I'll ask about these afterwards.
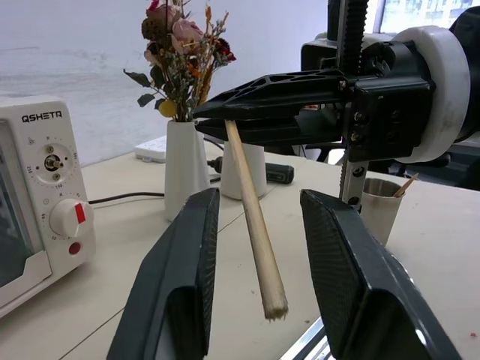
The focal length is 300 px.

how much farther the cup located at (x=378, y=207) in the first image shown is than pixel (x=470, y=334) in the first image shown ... 8.7 centimeters.
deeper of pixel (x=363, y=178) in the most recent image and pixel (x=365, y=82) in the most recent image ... Pixel (x=363, y=178) in the most recent image.
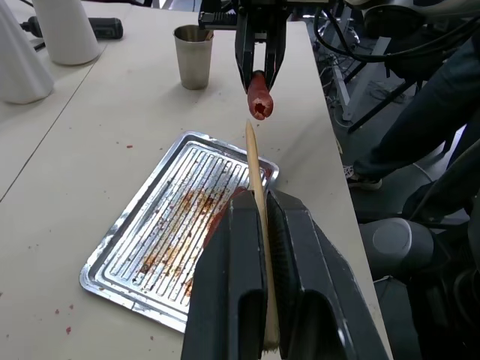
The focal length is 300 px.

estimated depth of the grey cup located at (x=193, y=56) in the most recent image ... 43.2 centimeters.
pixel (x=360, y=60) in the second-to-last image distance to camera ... 14.2 centimeters.
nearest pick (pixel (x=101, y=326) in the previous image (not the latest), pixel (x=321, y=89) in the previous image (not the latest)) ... Pixel (x=321, y=89) in the previous image (not the latest).
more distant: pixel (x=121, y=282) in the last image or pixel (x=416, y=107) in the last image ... Pixel (x=416, y=107) in the last image.
